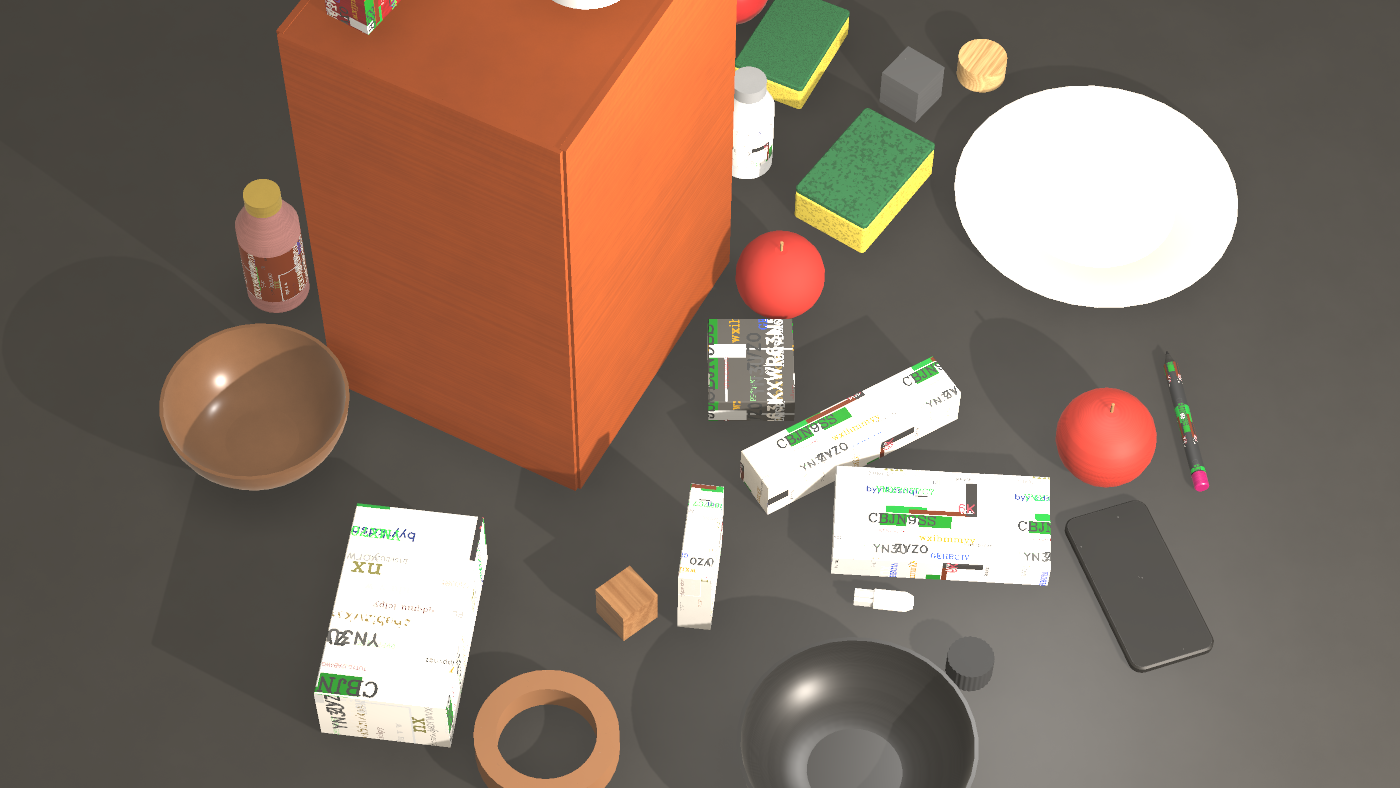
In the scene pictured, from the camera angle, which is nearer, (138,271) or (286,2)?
(138,271)

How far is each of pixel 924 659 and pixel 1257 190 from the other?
584mm

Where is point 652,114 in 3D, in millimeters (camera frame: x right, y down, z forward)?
(-35, -204, 2190)

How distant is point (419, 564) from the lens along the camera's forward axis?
2288 millimetres

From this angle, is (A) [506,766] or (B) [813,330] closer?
(A) [506,766]

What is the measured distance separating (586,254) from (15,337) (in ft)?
1.877

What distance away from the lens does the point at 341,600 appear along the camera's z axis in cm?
227.0

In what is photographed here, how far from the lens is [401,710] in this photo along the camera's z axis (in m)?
2.229

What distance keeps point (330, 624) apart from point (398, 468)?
0.638 ft

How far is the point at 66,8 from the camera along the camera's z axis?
8.818 ft

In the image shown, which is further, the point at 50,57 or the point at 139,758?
the point at 50,57

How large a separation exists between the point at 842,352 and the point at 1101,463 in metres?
0.249

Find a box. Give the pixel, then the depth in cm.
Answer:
(849, 434), 238.7 cm

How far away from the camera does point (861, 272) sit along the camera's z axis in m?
2.527

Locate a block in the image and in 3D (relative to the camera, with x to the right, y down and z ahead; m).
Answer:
(626, 603), at (-0.056, 0.161, 2.303)

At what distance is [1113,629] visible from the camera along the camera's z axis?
2326 mm

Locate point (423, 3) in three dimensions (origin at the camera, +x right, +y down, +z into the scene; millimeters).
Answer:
(-196, -277, 2128)

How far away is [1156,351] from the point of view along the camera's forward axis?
2.484 meters

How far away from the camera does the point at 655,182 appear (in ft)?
7.418
